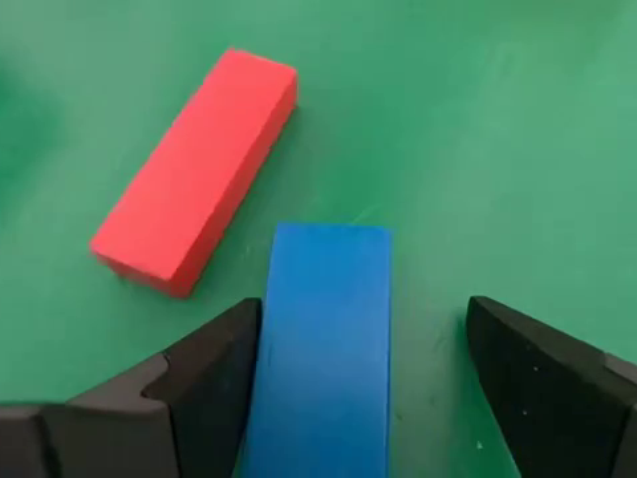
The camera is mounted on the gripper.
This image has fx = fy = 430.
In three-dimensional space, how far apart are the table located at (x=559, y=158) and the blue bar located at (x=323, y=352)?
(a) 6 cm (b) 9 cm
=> b
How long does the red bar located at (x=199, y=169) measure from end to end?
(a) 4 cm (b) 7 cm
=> b
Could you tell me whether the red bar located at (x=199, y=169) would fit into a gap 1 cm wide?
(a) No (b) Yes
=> a
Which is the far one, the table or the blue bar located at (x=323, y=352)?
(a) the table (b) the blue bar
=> a
